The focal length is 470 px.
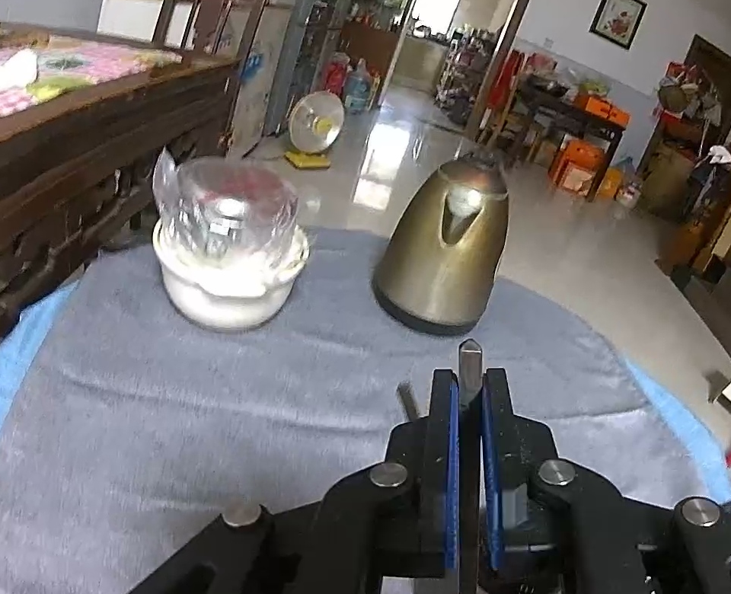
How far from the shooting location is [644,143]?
4.05 m

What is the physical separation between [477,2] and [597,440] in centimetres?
461.8

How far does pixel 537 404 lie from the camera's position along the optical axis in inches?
20.97

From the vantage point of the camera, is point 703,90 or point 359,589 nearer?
point 359,589

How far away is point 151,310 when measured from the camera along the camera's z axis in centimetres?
50.2

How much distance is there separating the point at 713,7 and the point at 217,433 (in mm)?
5432

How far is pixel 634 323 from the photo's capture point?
80.85 inches

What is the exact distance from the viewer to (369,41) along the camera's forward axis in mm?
3988

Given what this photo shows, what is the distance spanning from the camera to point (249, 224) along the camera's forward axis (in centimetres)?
44.5

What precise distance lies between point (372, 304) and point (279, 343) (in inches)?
6.25

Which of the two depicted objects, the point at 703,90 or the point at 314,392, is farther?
the point at 703,90

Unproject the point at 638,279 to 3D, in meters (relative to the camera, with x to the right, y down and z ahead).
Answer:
(1.674, -0.087, 2.538)

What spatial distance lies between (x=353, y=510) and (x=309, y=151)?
2618 millimetres

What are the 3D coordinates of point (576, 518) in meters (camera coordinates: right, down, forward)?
(0.033, 0.038, 0.065)

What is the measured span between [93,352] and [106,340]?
0.077 feet

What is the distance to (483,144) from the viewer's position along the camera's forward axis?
4.17 m

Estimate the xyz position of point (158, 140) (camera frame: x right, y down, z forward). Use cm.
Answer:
(-33.4, -23.2, 65.4)

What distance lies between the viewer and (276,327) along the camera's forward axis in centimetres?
54.3

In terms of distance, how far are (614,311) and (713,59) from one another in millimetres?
3688

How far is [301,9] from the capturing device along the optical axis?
235.7 cm

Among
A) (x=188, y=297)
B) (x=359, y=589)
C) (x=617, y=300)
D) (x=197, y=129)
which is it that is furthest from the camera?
(x=617, y=300)

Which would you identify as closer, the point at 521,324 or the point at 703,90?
the point at 521,324

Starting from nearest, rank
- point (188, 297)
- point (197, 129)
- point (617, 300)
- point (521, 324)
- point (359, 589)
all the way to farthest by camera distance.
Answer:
point (359, 589)
point (188, 297)
point (521, 324)
point (197, 129)
point (617, 300)
